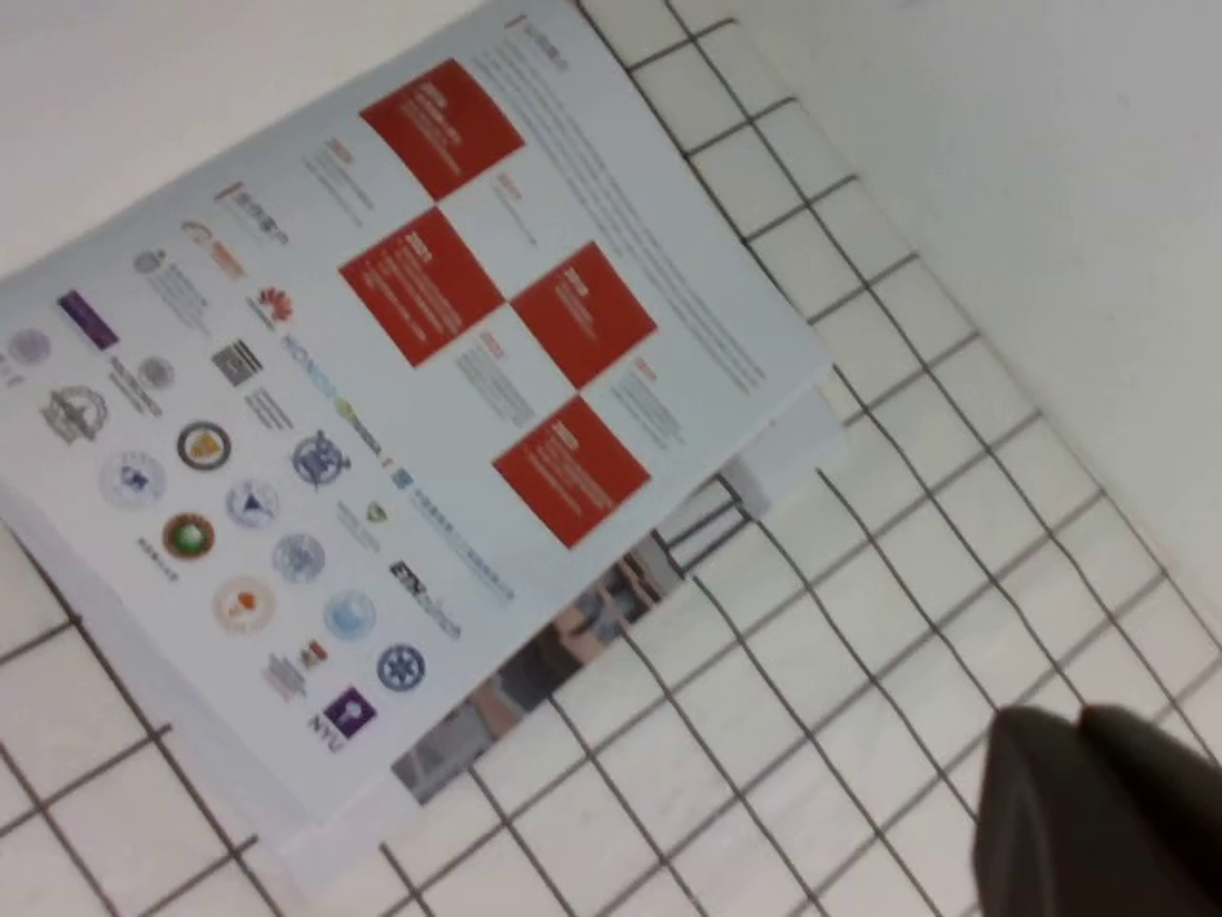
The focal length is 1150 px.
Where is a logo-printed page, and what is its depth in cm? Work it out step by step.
Position in the image: (371, 386)
Edge pixels: (114, 591), (678, 158)
Span in the image = √((678 − 114)² + (591 − 158)²) = 711 px
Real span ≈ 28.8 cm
Depth = focal length × real span / span in the image = 1150 × 28.8 / 711 = 46.6 cm
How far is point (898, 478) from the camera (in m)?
0.51
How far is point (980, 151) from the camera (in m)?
0.49
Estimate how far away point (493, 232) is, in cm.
46.1
